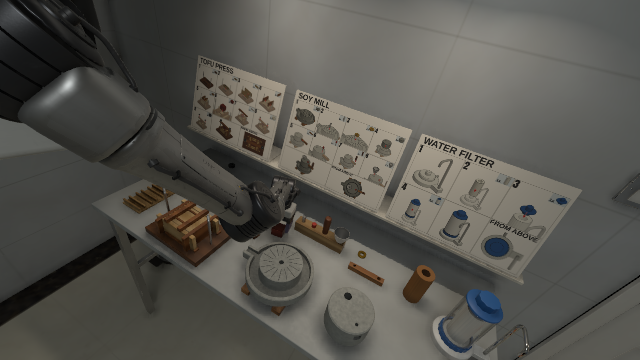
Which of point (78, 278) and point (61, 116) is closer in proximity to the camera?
point (61, 116)

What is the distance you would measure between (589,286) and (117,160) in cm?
125.2

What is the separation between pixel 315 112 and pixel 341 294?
0.592 metres

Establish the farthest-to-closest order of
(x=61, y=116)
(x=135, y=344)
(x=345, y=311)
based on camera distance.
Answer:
1. (x=135, y=344)
2. (x=345, y=311)
3. (x=61, y=116)

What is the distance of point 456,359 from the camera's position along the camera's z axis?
2.388ft

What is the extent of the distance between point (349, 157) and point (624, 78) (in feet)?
2.230

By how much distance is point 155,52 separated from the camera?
1256 millimetres

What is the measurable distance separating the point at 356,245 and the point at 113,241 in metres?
1.676

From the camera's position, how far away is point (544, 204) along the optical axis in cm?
71.9

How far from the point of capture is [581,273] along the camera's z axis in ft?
2.698

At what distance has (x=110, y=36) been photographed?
1.311m

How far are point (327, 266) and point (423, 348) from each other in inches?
14.24

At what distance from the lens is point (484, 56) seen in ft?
2.260

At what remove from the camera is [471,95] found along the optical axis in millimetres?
742

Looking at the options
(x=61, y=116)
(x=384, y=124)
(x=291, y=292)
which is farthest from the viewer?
(x=384, y=124)

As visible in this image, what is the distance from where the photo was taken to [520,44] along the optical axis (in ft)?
2.119

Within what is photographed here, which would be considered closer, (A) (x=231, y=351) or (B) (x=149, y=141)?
(B) (x=149, y=141)

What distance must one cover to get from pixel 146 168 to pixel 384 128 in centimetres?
68.1

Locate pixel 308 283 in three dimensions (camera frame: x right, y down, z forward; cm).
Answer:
(-3.4, 30.9, 79.0)

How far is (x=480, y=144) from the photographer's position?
788 mm

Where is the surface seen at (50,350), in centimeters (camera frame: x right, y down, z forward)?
(-126.0, 79.7, 123.5)

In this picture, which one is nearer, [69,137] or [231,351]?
[69,137]

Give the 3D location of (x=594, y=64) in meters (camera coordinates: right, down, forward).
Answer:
(0.627, -0.264, 0.603)
